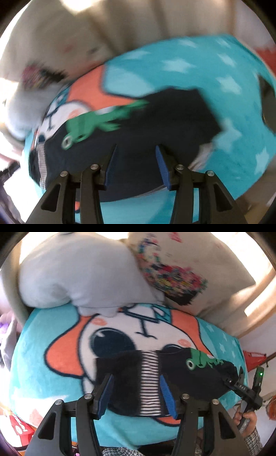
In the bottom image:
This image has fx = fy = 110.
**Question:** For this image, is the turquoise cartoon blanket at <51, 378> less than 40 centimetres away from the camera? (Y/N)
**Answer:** Y.

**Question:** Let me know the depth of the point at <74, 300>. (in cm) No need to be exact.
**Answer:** 21 centimetres.

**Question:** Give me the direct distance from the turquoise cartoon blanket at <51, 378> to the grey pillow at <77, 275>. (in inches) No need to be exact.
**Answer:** 8 inches.

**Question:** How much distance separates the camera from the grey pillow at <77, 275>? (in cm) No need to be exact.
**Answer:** 15 centimetres.

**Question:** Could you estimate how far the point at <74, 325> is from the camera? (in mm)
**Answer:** 219 millimetres.

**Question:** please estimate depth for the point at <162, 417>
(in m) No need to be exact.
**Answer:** 0.19 metres.

